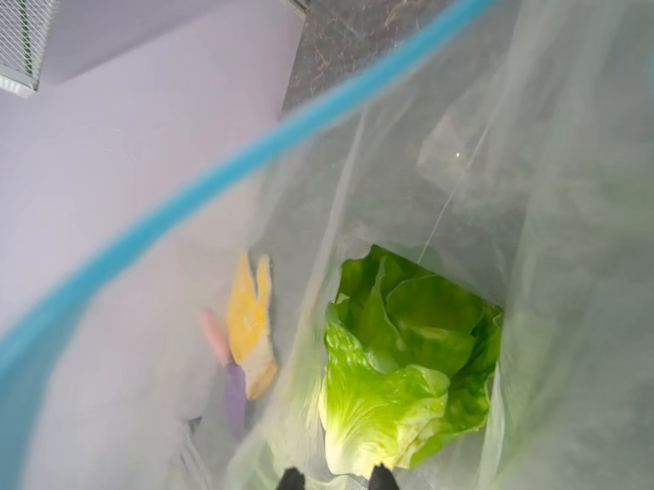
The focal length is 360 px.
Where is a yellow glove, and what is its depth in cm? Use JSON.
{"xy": [249, 302], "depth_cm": 53.5}
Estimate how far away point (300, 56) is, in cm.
53.3
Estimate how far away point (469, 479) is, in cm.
27.1
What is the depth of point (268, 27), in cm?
57.8
